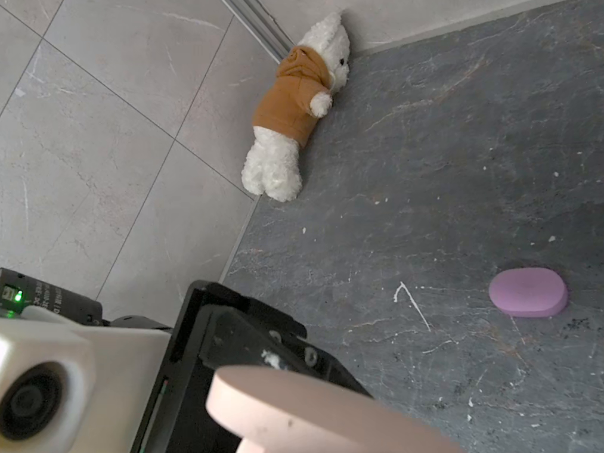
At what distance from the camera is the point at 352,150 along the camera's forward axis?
66.7cm

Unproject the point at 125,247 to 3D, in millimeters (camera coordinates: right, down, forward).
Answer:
(-321, 35, 686)

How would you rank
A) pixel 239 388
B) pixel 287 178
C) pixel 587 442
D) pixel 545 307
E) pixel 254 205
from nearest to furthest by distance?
pixel 239 388 < pixel 587 442 < pixel 545 307 < pixel 287 178 < pixel 254 205

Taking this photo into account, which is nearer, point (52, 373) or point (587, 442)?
point (52, 373)

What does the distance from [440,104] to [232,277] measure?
0.423 meters

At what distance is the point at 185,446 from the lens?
0.133m

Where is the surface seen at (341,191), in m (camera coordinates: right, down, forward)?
(0.056, -0.050, 0.645)

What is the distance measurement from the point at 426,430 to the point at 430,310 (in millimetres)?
405

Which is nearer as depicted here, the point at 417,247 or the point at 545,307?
the point at 545,307

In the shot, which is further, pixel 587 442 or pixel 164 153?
pixel 164 153

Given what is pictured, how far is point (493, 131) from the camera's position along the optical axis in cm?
52.4

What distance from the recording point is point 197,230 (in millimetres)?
780

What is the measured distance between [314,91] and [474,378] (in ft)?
1.528

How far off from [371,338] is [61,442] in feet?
1.429

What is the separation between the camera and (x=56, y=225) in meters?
0.606

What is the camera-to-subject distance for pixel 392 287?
0.514m

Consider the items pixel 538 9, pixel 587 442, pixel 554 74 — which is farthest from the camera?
pixel 538 9

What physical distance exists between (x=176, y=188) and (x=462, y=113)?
0.486m

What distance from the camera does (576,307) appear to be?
1.287 ft

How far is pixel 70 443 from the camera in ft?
0.319

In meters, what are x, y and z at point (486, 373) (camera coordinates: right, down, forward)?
(0.176, 0.135, 0.409)

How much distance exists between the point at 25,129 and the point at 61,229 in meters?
0.152

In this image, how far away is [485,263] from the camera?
1.504 feet
